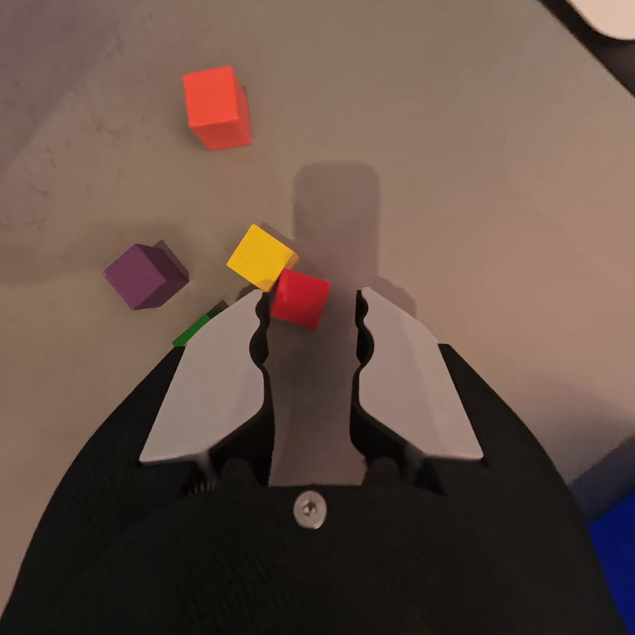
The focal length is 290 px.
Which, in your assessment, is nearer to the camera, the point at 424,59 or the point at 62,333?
the point at 424,59

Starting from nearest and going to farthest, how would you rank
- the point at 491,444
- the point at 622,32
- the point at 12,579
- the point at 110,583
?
the point at 110,583, the point at 491,444, the point at 622,32, the point at 12,579

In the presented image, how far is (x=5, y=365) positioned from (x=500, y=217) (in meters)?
0.31

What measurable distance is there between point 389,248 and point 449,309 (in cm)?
4.9

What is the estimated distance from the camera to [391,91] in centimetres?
15.5

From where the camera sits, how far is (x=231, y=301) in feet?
0.56

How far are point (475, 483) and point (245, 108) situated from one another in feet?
0.61

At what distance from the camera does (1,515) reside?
0.19 metres

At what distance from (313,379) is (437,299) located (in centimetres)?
8.6

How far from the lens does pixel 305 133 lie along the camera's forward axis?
159 mm

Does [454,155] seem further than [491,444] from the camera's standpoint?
Yes

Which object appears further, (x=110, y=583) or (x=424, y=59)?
(x=424, y=59)

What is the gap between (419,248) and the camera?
16.3cm

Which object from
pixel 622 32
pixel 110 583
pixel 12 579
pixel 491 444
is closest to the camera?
pixel 110 583

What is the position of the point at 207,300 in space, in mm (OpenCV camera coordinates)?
(-66, -10, 172)

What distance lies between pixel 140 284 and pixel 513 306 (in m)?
0.20

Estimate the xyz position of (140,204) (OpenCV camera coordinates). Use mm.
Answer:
(-104, -67, 167)

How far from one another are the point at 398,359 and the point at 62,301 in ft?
0.66

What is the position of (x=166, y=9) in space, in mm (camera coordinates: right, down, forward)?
(-84, -172, 155)

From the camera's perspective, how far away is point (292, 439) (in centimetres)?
17.8

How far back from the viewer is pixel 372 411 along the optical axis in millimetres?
73

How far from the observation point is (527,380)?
168mm

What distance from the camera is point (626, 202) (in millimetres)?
156
